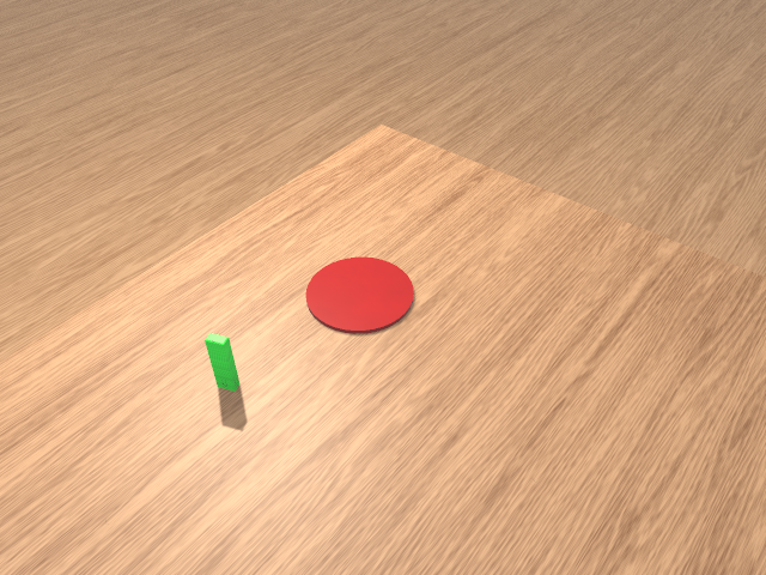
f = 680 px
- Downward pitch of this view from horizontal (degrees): 43
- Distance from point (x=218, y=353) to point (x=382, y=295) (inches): 6.5
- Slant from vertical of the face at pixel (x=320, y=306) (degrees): 90
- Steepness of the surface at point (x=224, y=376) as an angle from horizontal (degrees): 90
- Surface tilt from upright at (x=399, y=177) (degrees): 90
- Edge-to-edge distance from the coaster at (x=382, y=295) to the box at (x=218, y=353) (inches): 3.6
